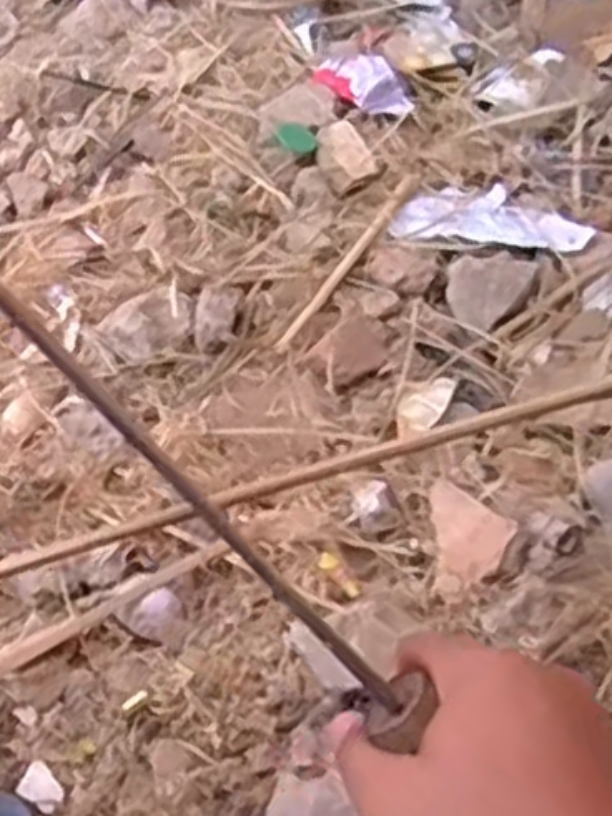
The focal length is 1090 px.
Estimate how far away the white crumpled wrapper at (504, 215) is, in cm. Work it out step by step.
Endpoints: (396, 215), (595, 233)
Actual span ≈ 19.6 cm
Apparent span = sqrt((595 - 396)^2 + (233 - 215)^2) = 200 px
Distance from the camera = focal length * actual span / apparent span = 1090 * 19.6 / 200 = 106.8 cm
